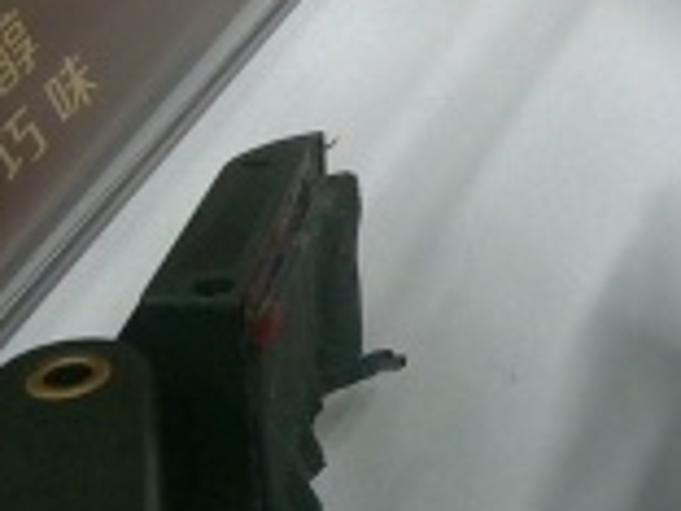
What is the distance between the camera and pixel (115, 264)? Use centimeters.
12.5 cm

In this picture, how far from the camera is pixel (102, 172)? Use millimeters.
123 mm

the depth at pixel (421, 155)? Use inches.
5.1 in

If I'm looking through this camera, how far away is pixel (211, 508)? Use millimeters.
73 mm

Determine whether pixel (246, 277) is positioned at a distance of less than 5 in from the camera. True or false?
true

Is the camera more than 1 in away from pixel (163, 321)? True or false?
true

